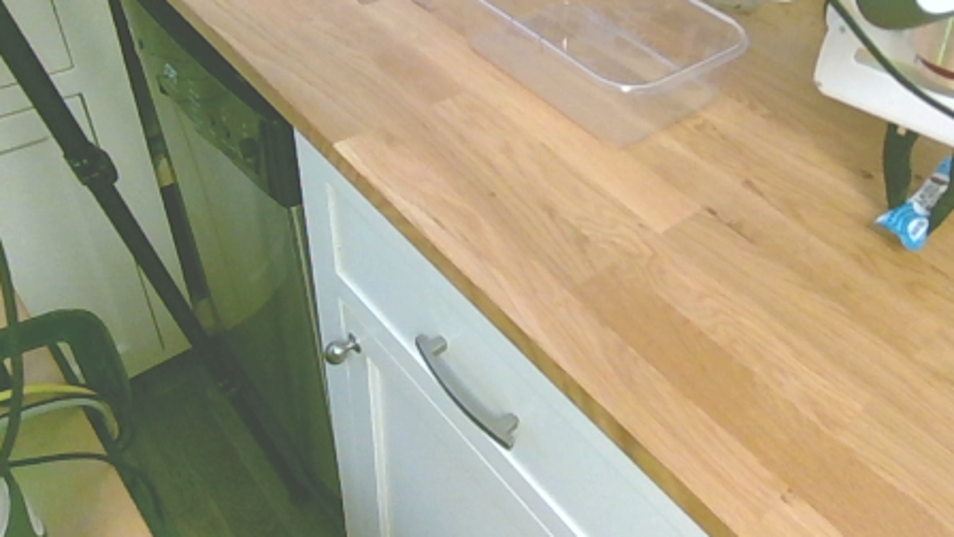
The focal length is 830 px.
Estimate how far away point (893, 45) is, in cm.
57.7
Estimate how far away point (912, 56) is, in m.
0.571
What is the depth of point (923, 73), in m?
0.575
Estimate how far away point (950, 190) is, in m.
0.616
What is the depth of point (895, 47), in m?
0.576
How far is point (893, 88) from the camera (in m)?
0.595
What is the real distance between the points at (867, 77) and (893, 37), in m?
0.041
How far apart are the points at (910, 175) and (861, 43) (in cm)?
12.0
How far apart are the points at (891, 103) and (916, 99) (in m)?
0.020
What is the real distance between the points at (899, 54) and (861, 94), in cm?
4.7
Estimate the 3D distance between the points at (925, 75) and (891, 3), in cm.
16.1
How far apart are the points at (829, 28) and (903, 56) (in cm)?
5.7
